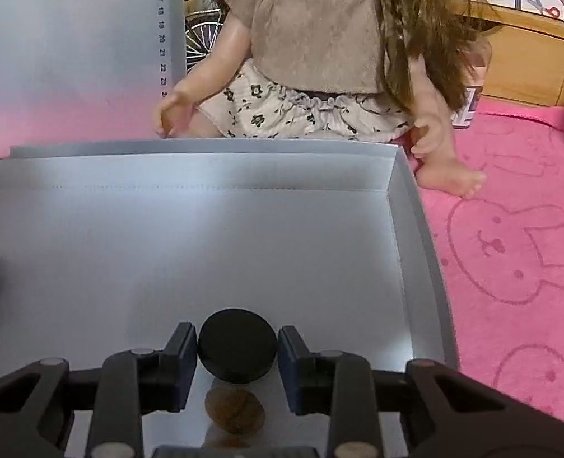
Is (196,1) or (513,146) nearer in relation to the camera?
(196,1)

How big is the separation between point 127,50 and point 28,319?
190mm

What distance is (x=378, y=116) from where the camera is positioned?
0.27 metres

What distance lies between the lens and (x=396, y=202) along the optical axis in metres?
0.22

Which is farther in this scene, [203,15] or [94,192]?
[203,15]

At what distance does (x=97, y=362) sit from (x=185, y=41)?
20.7 centimetres

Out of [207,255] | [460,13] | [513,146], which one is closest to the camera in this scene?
[207,255]

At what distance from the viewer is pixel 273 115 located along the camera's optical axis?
0.28 meters

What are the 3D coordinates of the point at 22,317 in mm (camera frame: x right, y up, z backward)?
(-130, -45, -178)

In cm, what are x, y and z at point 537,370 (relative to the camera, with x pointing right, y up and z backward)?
(12.4, -6.6, -16.4)

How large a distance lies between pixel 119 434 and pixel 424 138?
0.21 m

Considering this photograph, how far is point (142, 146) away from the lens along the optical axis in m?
0.23

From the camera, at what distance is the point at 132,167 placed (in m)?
0.23

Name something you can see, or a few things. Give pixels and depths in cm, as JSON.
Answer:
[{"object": "doll", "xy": [325, 28], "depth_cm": 23.3}, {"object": "box", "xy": [185, 235], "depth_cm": 21.5}, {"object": "black round disc", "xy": [237, 345], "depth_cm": 16.6}]

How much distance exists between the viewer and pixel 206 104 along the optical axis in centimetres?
26.6

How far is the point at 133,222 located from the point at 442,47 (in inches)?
8.42

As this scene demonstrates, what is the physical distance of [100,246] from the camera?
210 mm

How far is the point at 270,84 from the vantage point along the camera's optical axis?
27.8cm
